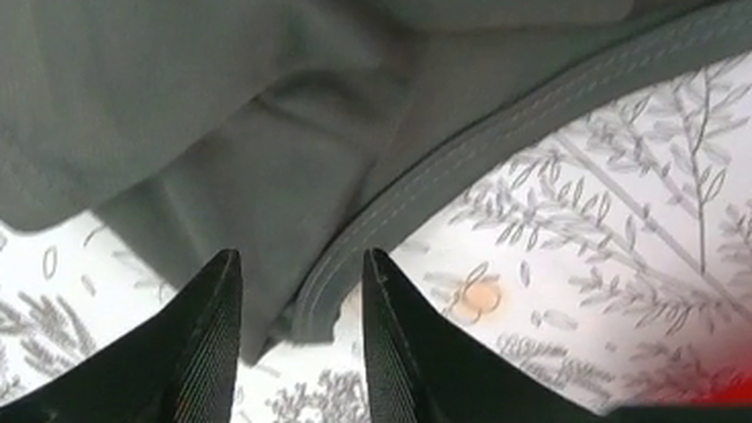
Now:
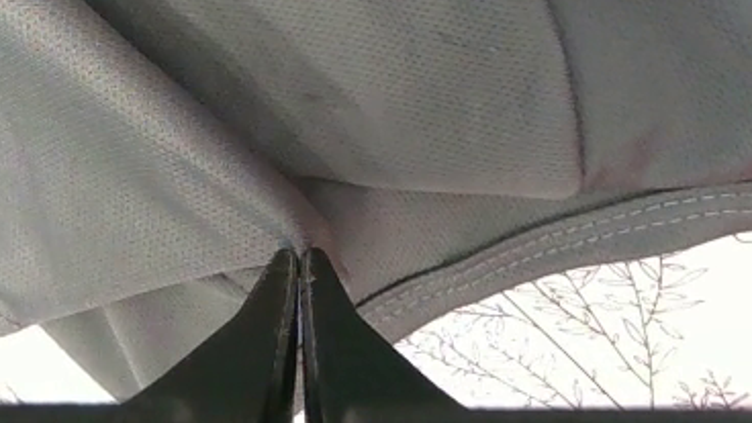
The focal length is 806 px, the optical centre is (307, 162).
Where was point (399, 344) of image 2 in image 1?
[457, 201]
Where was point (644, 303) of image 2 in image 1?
[692, 129]
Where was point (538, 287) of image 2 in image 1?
[591, 124]
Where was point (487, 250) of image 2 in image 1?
[543, 87]
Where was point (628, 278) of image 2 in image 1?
[676, 105]
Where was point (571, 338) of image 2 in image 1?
[622, 175]
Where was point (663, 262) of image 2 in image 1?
[709, 84]
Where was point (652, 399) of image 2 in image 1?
[702, 229]
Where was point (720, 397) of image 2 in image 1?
out of view
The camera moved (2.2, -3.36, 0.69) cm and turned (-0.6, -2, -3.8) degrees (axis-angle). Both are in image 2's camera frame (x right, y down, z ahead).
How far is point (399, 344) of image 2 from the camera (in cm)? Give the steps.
Same point in image 1: (457, 201)
Lens distortion: small
Corrected for the turn = (457, 201) rotated by (0.6, 2, 3.8) degrees = (484, 204)
Shift in y = 204 − 344 = -140 px
Pixels from centre = 204 − 162 = 42 px
Depth = (focal length × move down − pixels from centre × move ahead) ÷ shift = (806 × (-3.36) − 42 × 0.69) ÷ (-140) = (-2708.16 − 28.98) ÷ (-140) = -2737.14 ÷ (-140) = 19.6 cm
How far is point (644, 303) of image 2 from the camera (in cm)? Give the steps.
Same point in image 1: (692, 129)
Lens distortion: small
Corrected for the turn = (692, 129) rotated by (0.6, 2, 3.8) degrees = (729, 147)
Shift in y = 147 − 303 = -156 px
Pixels from centre = 147 − 162 = -15 px
Depth = (focal length × move down − pixels from centre × move ahead) ÷ shift = (806 × (-3.36) − (-15) × 0.69) ÷ (-156) = (-2708.16 − (-10.35)) ÷ (-156) = -2697.81 ÷ (-156) = 17.3 cm
